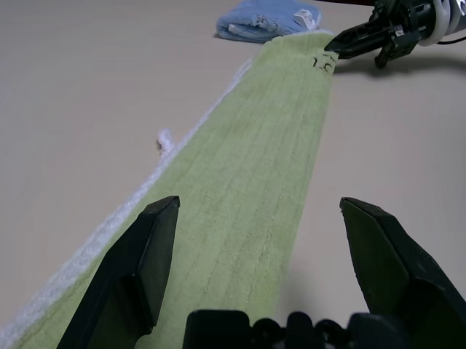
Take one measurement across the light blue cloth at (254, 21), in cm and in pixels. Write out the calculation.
Actual size ≈ 12.8 cm
Edges: (218, 21), (320, 21)
Size in the image = 320 - 218 = 102 px
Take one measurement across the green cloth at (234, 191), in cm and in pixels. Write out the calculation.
Actual size ≈ 10.1 cm
Edges: (163, 172), (301, 209)
Size in the image = √((301 - 163)² + (209 - 172)²) = 143 px
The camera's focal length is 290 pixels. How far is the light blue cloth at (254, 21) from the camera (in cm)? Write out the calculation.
Depth = focal length × actual size / size in the image = 290 × 12.8 / 102 = 36.4 cm
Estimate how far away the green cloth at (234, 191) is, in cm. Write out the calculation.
Depth = focal length × actual size / size in the image = 290 × 10.1 / 143 = 20.5 cm
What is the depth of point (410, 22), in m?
0.272
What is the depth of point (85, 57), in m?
0.352
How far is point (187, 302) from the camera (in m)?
0.147
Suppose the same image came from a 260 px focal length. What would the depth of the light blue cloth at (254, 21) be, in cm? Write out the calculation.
Depth = focal length × actual size / size in the image = 260 × 12.8 / 102 = 32.6 cm
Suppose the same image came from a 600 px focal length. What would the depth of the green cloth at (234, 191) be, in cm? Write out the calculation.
Depth = focal length × actual size / size in the image = 600 × 10.1 / 143 = 42.4 cm
